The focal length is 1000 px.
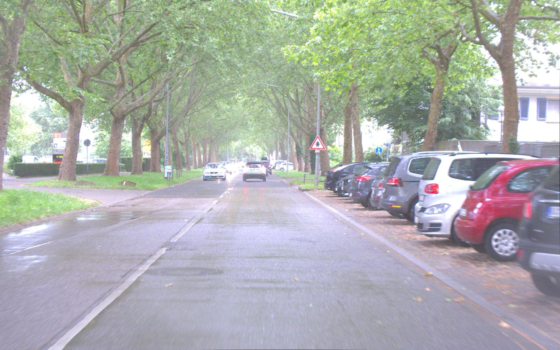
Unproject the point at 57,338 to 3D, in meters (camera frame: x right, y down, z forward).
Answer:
(-1.97, 1.48, 8.93)

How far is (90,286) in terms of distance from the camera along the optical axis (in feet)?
41.8

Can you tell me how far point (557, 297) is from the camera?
10725mm

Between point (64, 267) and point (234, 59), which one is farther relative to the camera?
point (234, 59)

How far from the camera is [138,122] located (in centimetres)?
7946

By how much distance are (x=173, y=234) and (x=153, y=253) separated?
4.01 m

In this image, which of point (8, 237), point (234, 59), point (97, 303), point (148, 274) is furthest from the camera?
point (234, 59)

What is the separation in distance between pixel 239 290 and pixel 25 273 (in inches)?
144

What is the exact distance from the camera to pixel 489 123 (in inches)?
2454

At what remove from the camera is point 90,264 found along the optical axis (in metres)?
15.5

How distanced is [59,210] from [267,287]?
1745cm

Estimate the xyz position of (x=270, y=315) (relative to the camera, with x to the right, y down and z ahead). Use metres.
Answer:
(-0.08, 1.43, 10.04)

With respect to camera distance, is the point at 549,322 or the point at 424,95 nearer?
the point at 549,322

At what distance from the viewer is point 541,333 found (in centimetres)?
894

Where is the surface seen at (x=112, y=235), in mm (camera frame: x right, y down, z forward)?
(-3495, 1350, 21084)

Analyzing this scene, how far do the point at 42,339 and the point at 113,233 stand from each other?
519 inches

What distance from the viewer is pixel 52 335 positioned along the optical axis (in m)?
9.03

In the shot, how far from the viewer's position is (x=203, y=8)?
4608cm

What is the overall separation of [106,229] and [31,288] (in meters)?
10.7

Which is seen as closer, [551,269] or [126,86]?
[551,269]

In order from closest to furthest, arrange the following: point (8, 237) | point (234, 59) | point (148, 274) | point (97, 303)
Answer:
1. point (97, 303)
2. point (148, 274)
3. point (8, 237)
4. point (234, 59)

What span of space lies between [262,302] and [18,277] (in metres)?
4.38

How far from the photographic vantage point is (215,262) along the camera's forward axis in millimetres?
15410
